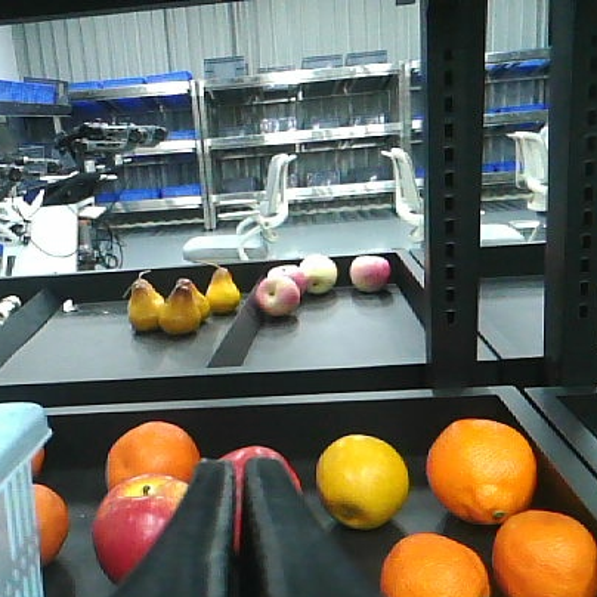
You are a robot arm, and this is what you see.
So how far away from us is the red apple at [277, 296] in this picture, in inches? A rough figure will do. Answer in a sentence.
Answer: Measured from the camera, the red apple at [277, 296] is 53 in away.
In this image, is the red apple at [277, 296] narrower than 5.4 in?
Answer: Yes.
